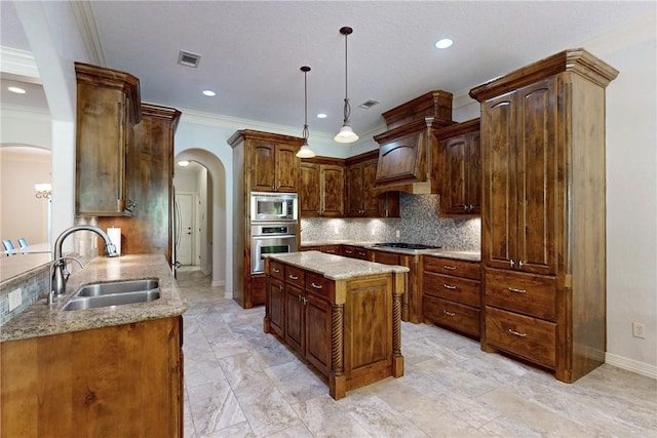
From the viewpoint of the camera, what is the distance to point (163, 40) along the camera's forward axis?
2.96 m

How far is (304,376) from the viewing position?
104 inches

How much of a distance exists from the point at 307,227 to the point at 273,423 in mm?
4114

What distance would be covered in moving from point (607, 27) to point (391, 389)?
357cm

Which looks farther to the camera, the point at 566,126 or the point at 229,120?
the point at 229,120

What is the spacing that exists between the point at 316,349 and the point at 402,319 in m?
1.92

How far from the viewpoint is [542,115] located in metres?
2.66

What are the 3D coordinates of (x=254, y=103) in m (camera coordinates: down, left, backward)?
(-1.68, 1.08, -4.59)

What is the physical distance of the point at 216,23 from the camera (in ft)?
8.89

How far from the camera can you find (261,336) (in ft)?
11.6

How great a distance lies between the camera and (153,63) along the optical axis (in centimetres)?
339

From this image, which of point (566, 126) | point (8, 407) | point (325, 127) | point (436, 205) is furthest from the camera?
point (325, 127)

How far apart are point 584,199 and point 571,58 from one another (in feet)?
3.70

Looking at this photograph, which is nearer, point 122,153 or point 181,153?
point 122,153

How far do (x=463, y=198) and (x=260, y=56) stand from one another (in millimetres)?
2800

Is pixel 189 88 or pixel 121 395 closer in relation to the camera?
pixel 121 395

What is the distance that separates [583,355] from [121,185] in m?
4.05

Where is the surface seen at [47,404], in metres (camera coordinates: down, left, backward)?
(0.72, 1.09, -1.23)

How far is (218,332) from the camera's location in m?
3.65

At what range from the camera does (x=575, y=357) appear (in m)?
2.53

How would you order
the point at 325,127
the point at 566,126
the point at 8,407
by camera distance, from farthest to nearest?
the point at 325,127
the point at 566,126
the point at 8,407

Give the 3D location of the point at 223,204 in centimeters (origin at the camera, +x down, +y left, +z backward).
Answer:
(-26, 190, -574)

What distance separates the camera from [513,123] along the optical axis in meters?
2.86
